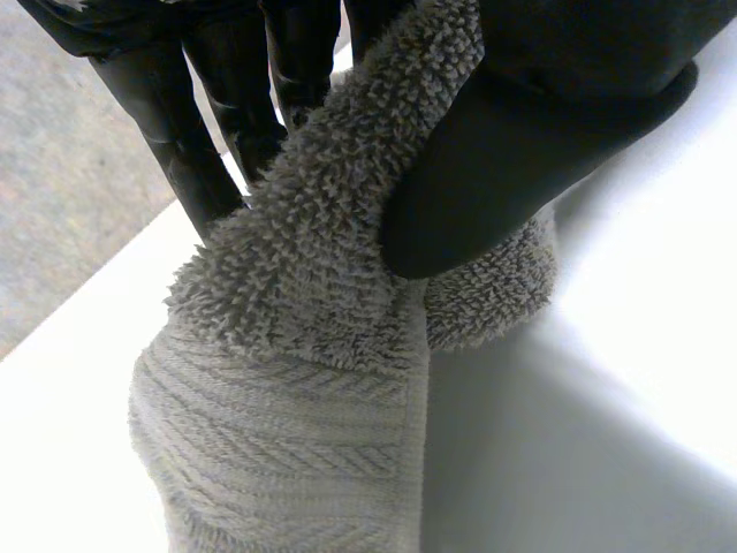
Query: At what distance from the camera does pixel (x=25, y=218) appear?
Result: about 58.2 cm
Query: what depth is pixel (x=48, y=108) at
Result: about 56.3 cm
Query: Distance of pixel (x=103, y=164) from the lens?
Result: about 60.8 cm
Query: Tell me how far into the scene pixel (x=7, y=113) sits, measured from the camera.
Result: about 54.4 cm
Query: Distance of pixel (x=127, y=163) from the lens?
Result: about 62.3 cm
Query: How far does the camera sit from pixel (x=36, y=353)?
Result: about 55.8 cm
